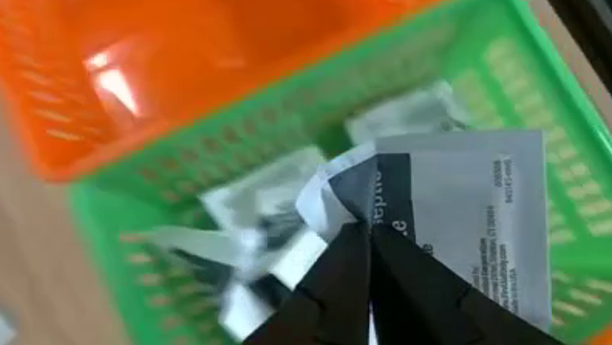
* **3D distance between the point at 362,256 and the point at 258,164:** 10.9 cm.
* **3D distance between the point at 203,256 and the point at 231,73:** 7.6 cm.
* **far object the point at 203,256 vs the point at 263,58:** The point at 263,58.
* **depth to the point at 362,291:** 7.4 cm.
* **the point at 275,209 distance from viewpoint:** 17.7 cm.
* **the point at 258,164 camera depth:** 19.1 cm.
